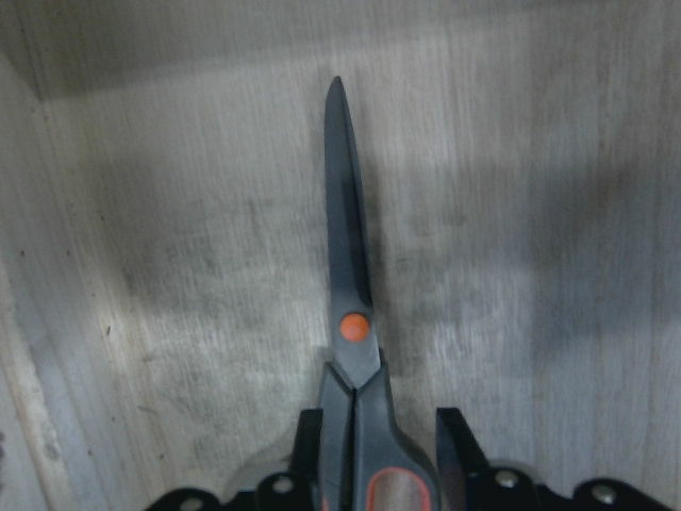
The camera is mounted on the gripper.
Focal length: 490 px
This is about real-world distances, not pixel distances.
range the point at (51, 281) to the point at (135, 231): 3.1 cm
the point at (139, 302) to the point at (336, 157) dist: 8.9 cm
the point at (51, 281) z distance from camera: 16.1 cm
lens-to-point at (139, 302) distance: 18.0 cm
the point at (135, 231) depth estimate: 17.3 cm
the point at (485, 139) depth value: 16.1 cm
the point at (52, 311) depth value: 16.0 cm
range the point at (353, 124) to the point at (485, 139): 4.3 cm
